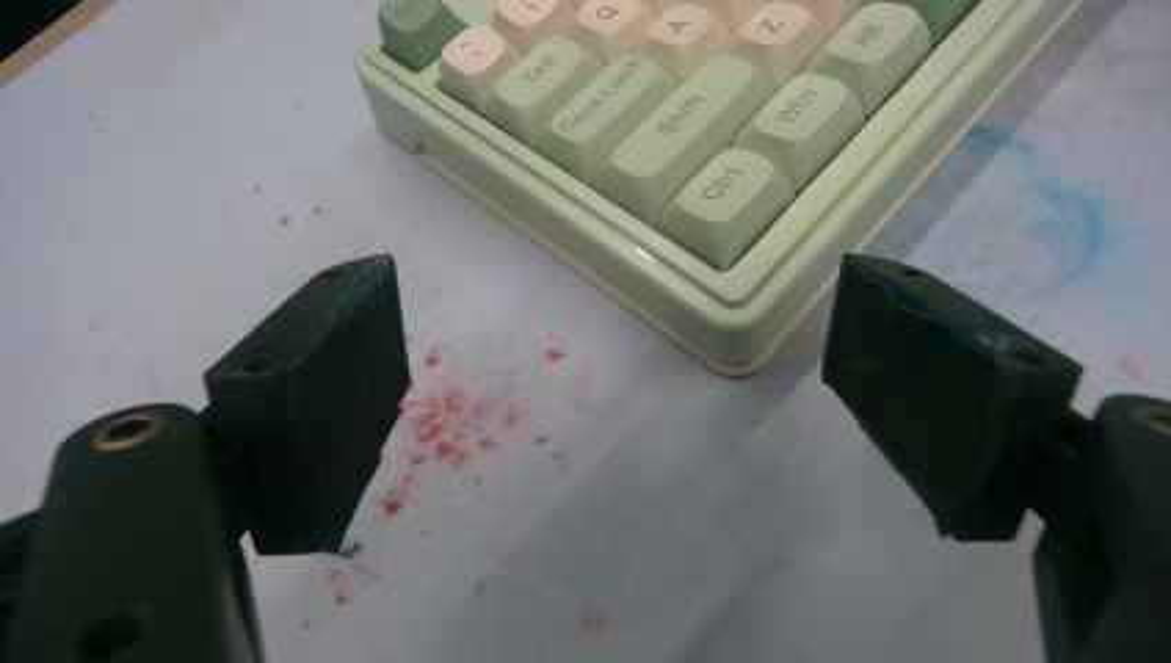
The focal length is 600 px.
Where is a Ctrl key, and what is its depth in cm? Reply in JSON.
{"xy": [730, 203], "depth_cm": 11.3}
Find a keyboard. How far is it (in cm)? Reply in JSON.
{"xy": [700, 142], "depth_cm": 12.3}
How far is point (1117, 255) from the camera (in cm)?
11.8
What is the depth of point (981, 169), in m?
0.134
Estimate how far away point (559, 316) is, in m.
0.147
